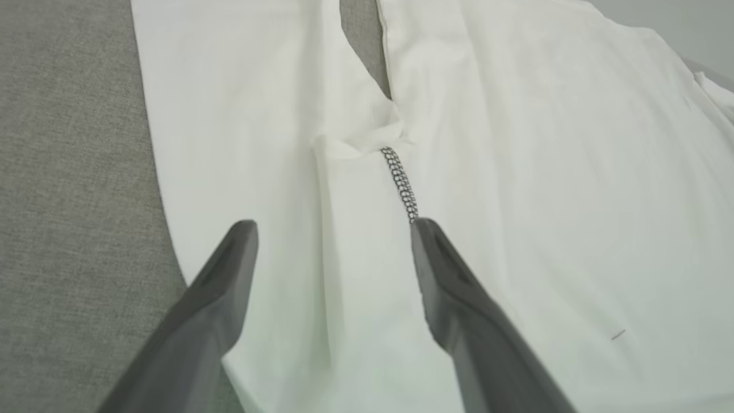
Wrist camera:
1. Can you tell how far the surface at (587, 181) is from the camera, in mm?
265 millimetres
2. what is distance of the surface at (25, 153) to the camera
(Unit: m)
0.144 metres
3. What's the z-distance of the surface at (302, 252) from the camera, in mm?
173 millimetres
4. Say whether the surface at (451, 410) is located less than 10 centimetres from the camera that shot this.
no
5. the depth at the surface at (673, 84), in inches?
16.5 inches
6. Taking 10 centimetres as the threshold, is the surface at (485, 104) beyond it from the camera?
yes
